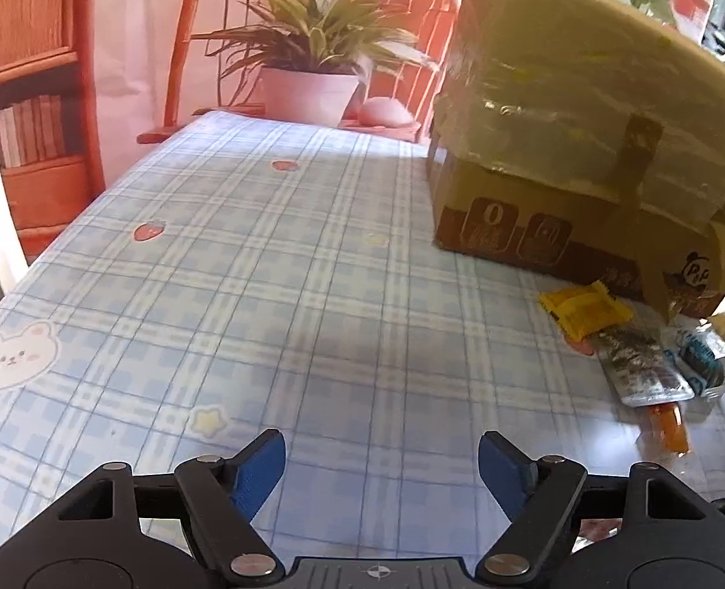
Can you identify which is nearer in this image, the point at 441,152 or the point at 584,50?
the point at 584,50

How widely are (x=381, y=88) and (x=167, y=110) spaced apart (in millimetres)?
313

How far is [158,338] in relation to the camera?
21.9 cm

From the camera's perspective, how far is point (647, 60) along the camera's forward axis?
7.85 inches

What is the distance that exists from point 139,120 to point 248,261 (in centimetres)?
42.5

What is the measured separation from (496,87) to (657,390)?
218 millimetres

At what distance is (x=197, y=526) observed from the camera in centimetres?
6.8

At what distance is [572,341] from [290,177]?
0.911ft

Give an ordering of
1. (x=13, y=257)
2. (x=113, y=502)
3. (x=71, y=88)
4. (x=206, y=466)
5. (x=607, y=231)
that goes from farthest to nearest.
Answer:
1. (x=13, y=257)
2. (x=71, y=88)
3. (x=607, y=231)
4. (x=206, y=466)
5. (x=113, y=502)

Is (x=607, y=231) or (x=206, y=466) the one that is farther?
(x=607, y=231)

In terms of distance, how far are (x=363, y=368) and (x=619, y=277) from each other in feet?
0.755

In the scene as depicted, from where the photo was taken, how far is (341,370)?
222 millimetres

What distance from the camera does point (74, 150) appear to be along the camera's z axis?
0.514m

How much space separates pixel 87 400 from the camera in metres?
0.180

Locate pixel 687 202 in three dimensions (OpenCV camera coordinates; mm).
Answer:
(242, -76, 251)

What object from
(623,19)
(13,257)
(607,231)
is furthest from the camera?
(13,257)

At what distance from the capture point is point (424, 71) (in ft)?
1.893

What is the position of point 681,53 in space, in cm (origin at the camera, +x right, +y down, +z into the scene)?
(20.2, -16.4, 18.8)

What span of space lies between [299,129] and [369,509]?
0.455m

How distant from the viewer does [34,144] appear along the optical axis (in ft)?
1.584

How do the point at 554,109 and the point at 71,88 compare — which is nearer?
the point at 554,109

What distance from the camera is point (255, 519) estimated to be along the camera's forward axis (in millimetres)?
154

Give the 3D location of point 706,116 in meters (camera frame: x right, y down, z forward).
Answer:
(0.234, -0.132, 0.208)
